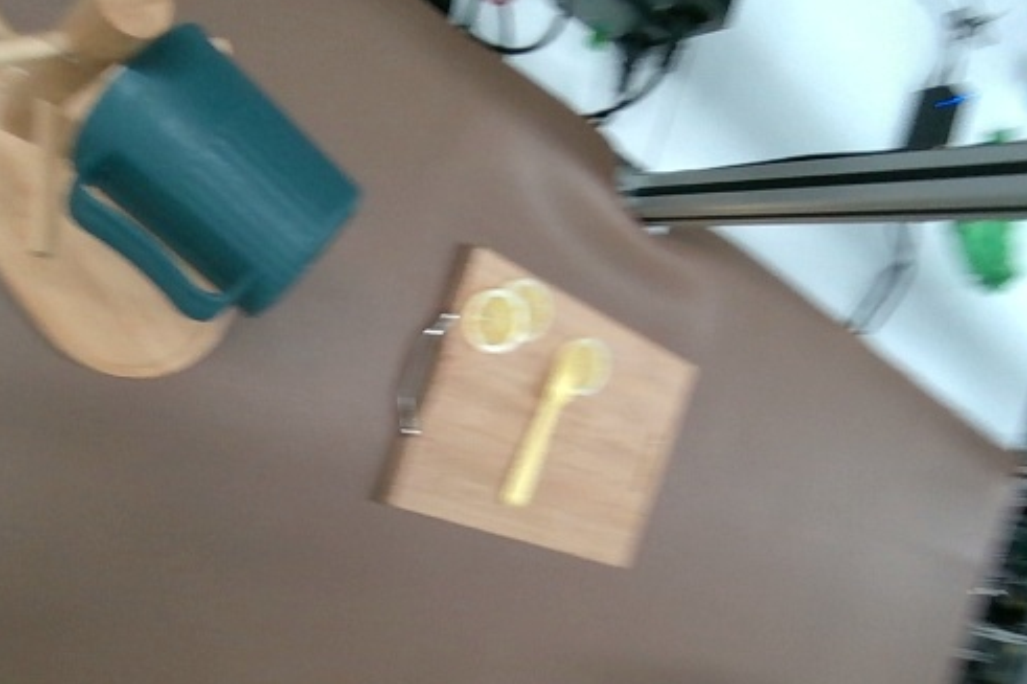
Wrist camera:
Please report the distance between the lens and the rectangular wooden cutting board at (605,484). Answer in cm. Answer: 86.1 cm.
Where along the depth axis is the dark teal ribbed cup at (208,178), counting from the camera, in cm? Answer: 32.1 cm.
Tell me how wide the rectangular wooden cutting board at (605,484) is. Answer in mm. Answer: 237 mm.
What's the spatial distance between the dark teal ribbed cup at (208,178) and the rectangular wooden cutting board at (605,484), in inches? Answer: 24.2 in.
